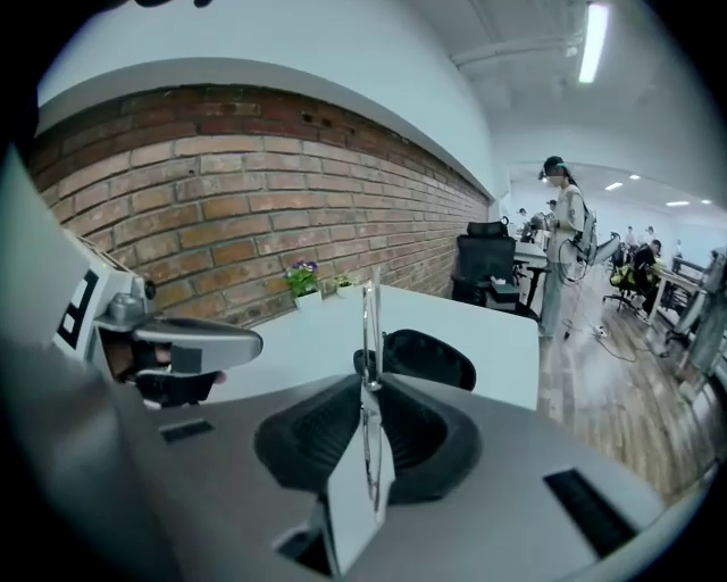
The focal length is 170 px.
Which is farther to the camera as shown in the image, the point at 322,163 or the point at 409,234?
the point at 409,234

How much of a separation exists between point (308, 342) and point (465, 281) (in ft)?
3.610

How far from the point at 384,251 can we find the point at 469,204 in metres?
1.583

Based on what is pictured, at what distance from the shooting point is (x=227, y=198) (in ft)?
1.095

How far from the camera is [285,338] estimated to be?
0.384m

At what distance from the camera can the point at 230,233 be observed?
0.359 m

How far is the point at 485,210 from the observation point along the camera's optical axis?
2351 millimetres

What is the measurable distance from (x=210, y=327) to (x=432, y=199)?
4.080 ft

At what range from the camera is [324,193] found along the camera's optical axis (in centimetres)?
52.2

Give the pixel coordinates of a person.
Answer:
(562, 246)

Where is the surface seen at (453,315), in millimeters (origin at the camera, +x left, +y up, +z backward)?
(-223, -70, -418)

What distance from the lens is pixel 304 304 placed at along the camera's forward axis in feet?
1.500

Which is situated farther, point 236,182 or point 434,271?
point 434,271

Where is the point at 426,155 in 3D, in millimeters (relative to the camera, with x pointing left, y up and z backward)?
(-372, 851, -900)

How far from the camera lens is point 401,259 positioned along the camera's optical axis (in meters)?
0.891

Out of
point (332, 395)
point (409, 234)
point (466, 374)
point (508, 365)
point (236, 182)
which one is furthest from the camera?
point (409, 234)

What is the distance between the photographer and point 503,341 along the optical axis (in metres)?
0.294

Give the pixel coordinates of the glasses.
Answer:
(369, 314)

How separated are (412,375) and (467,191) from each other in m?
2.015
